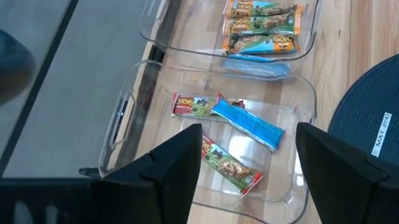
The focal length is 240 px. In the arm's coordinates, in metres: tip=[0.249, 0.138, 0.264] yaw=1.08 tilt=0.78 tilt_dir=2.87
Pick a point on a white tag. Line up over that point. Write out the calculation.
White tag: at (382, 134)
Where the gripper would land: (275, 176)
Gap right in the picture ≈ 0.155 m
Gap up in the picture ≈ 0.053 m
Picture right, in the arm's axes = (cos(yaw), sin(yaw)) = (cos(1.08), sin(1.08)) = (0.471, 0.882)
Picture up, in the arm's axes = (-sin(yaw), cos(yaw)) = (-0.882, 0.471)
Move = gap right × picture right + gap up × picture up = 0.155 × (0.471, 0.882) + 0.053 × (-0.882, 0.471) = (0.026, 0.162) m
Goal = tip + move = (0.249, 0.138) + (0.026, 0.162) = (0.275, 0.300) m
Length of the move = √(0.026² + 0.162²) = 0.164 m
Lined up before moving (within 0.02 m)? 0.164 ≥ 0.02, so no
